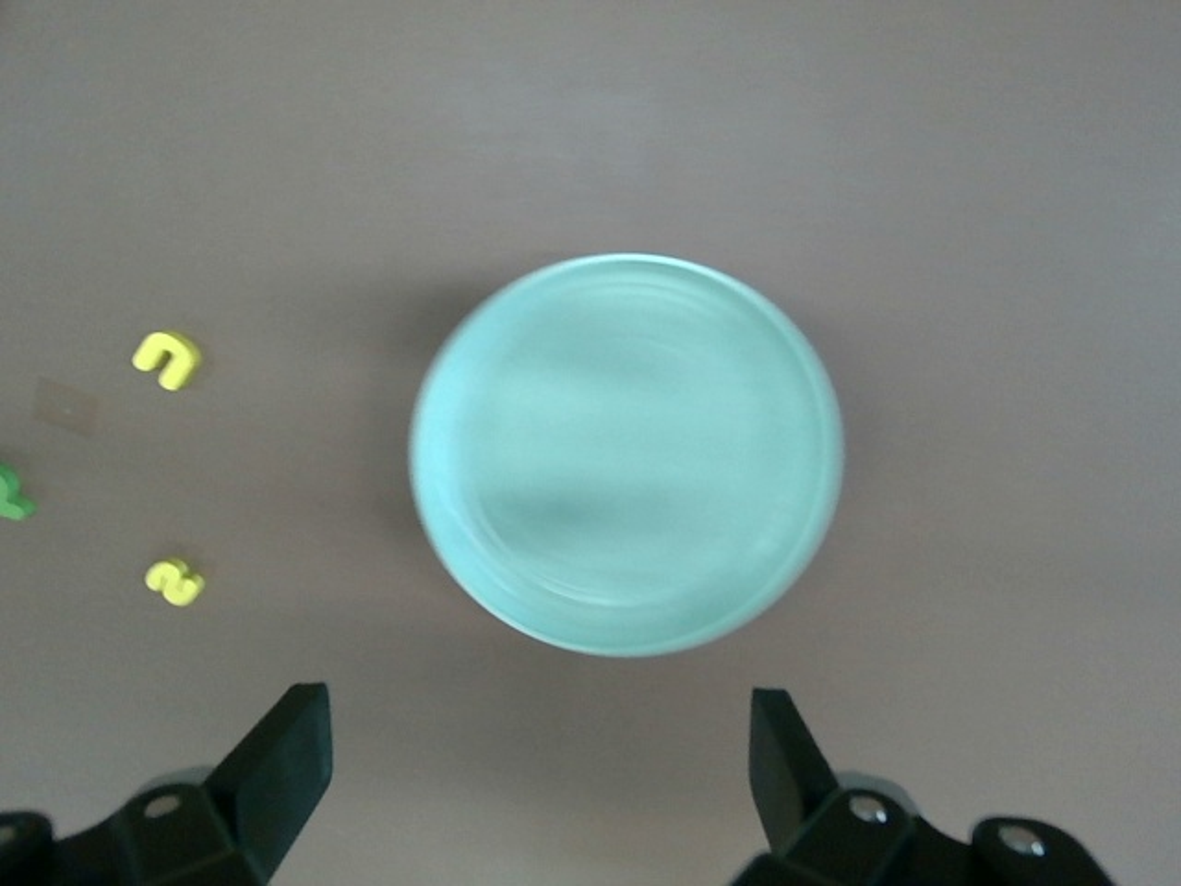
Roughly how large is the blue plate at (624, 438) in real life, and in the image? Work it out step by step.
Real size ≈ 20.0 cm
Edge pixels: (410, 454), (840, 454)
Size in pixels = 840 − 410 = 430 px
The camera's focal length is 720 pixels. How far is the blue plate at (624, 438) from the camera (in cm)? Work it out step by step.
Distance = focal length × real size / size in pixels = 720 × 20.0 / 430 = 33.5 cm
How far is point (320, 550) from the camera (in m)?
0.377
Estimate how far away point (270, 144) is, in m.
0.318
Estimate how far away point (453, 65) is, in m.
0.308
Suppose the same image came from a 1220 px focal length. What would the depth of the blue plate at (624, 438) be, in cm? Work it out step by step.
Distance = focal length × real size / size in pixels = 1220 × 20.0 / 430 = 56.7 cm
